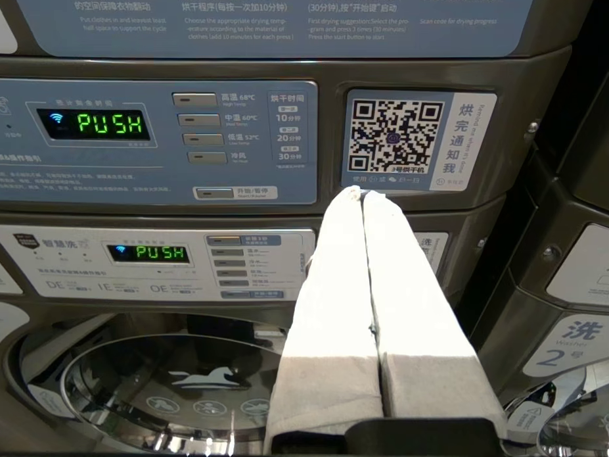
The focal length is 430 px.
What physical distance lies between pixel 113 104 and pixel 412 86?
193 millimetres

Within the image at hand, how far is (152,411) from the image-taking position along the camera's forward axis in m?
0.707

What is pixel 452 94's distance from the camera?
0.281 metres

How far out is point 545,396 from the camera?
23.70 inches

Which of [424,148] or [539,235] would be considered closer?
[424,148]

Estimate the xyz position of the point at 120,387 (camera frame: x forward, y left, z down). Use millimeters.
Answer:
(663, 277, 240)

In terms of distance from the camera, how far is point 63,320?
1.618 feet

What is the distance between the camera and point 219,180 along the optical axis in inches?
12.89

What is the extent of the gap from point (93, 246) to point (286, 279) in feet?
0.575

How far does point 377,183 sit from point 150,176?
6.73 inches

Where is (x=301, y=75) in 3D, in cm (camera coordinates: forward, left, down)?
(26.7, 0.2, -9.4)

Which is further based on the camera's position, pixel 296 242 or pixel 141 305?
pixel 141 305

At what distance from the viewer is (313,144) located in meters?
0.304

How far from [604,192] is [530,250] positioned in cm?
10.2

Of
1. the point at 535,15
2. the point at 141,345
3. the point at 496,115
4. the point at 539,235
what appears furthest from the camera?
the point at 141,345

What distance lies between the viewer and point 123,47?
0.257 m

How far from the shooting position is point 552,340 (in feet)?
1.620

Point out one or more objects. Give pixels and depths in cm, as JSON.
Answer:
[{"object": "control panel", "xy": [112, 140], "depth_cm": 30.5}]
